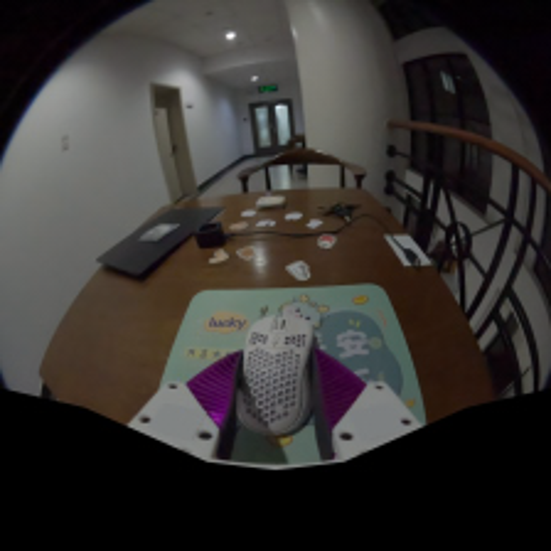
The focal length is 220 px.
the spot at (104,200) z distance from camera ... 1498 mm
more distant of the spot at (129,190) / the spot at (148,382) ... the spot at (129,190)
more distant: the spot at (247,372) or the spot at (372,220) ... the spot at (372,220)
the spot at (394,234) camera distance ... 378 mm
distance between the spot at (394,234) and the spot at (129,190) ... 2547 mm
depth to the spot at (148,323) ... 255 mm
